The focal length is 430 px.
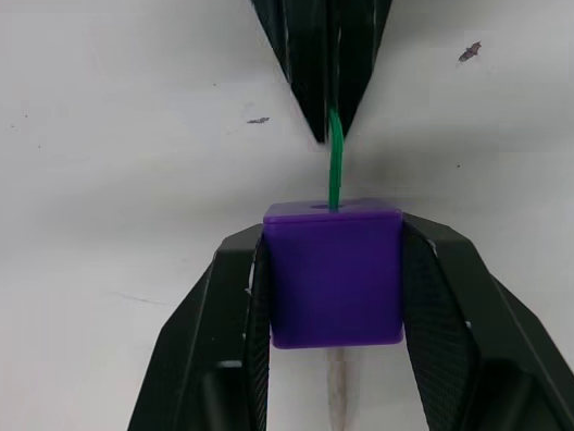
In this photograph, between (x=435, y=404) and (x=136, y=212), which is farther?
(x=136, y=212)

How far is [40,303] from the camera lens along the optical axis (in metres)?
0.12

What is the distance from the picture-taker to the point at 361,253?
0.286 feet

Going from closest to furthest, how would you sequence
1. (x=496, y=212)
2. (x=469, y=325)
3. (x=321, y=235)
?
(x=469, y=325), (x=321, y=235), (x=496, y=212)

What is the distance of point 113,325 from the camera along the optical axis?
11.7 cm

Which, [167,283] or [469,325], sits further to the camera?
[167,283]

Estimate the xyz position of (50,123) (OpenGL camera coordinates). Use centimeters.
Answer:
(-6.7, 2.6, -11.9)

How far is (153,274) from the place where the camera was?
0.383ft

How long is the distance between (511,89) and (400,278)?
6.5cm

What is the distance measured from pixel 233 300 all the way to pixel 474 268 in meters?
0.04

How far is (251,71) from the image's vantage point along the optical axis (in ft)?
0.38

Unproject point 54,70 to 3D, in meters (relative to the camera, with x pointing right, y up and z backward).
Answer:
(-0.066, 0.041, -0.119)

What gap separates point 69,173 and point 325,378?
9.0 cm

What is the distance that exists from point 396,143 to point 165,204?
0.07m

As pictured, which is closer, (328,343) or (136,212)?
(328,343)

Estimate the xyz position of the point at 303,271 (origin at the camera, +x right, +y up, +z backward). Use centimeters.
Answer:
(0.3, -1.1, -8.8)

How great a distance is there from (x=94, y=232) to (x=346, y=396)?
81 millimetres

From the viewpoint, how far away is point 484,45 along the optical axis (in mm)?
113

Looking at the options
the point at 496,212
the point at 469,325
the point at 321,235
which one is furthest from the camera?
the point at 496,212

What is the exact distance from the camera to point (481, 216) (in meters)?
0.11

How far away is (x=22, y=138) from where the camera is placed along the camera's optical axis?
12.0 centimetres

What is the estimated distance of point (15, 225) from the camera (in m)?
0.12

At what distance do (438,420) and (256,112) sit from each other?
0.08m
